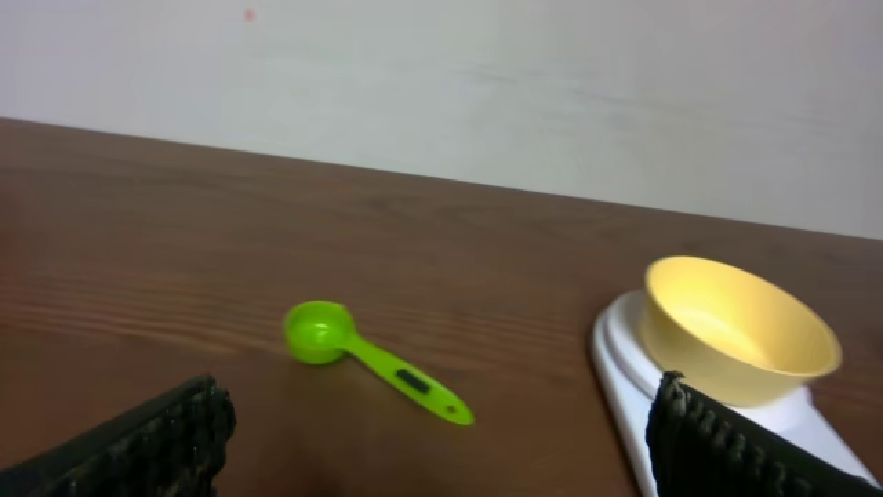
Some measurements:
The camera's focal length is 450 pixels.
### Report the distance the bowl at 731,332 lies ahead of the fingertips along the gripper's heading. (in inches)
8.3 inches

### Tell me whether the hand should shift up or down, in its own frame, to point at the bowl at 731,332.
down

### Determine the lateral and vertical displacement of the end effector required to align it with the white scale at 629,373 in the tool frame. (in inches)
right 5.0 inches, down 5.5 inches

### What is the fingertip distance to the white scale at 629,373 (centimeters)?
25.4 centimeters

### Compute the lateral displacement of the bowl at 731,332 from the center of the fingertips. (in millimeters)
right 222 millimeters

